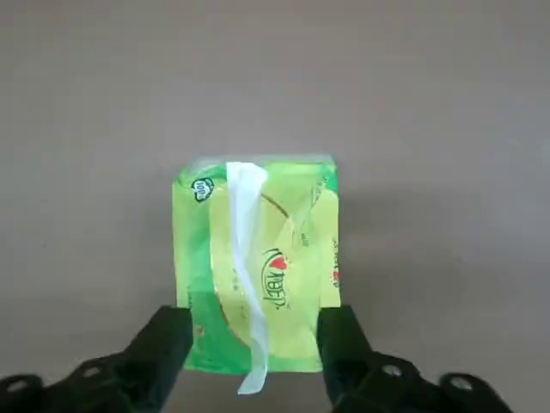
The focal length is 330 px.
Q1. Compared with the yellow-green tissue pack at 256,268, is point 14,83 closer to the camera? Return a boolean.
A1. false

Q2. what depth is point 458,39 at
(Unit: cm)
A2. 24.5 cm

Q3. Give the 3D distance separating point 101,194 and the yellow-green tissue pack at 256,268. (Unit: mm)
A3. 144 mm

